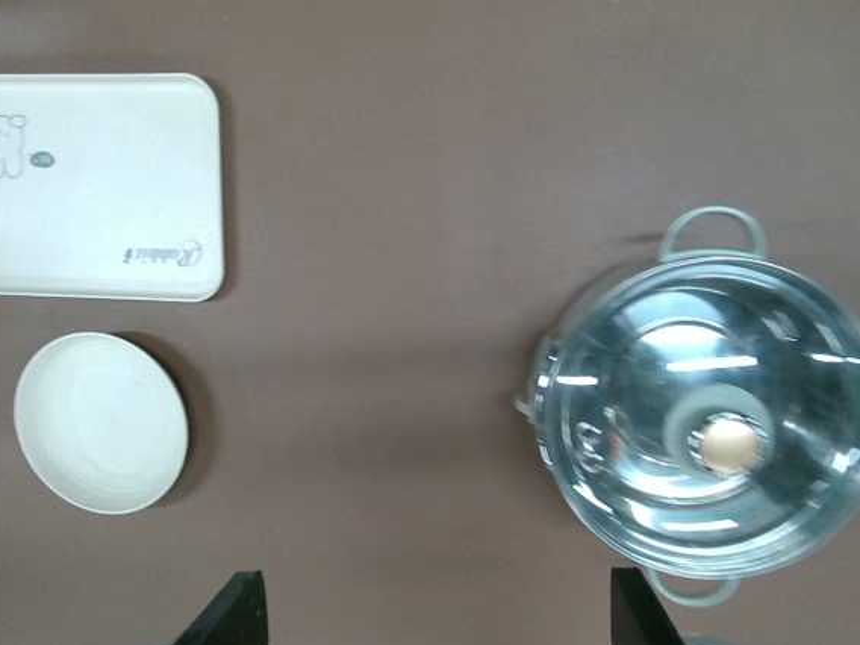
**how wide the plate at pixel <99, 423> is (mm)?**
202 mm

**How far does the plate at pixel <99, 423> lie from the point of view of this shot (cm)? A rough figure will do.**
64 cm

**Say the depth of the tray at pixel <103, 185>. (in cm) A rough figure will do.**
59 cm

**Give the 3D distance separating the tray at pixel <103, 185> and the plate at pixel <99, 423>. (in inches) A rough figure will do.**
10 in

